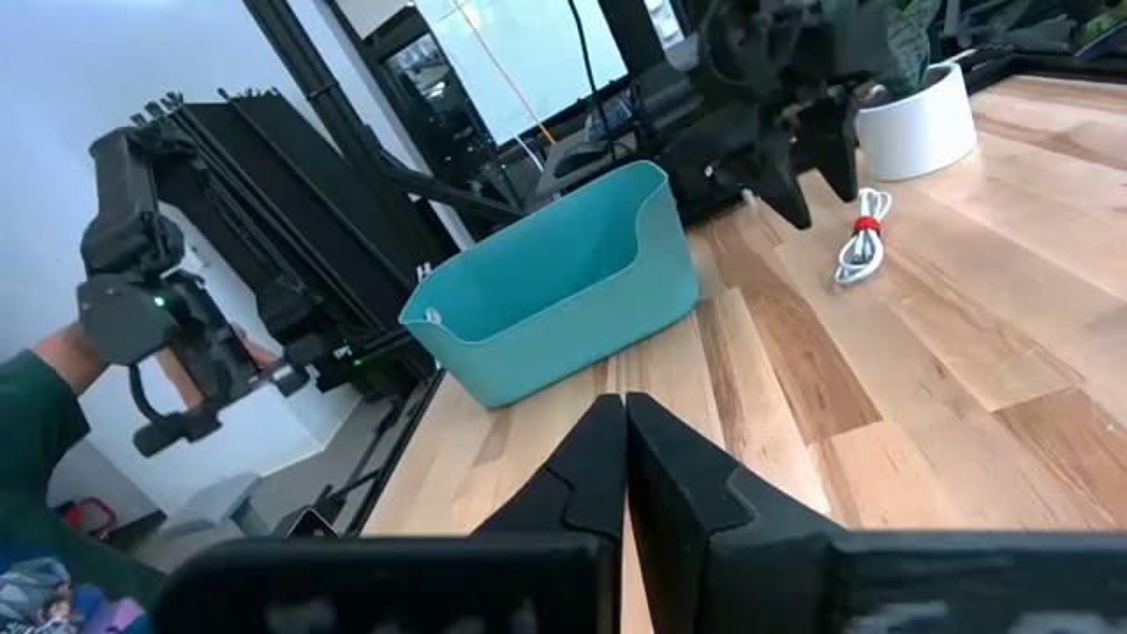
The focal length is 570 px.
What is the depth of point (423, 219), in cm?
76.6
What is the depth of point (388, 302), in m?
2.991
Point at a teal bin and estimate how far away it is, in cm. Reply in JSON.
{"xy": [550, 266], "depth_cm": 63.3}
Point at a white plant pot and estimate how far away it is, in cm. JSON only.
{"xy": [918, 134], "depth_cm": 51.1}
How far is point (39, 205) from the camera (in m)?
2.319
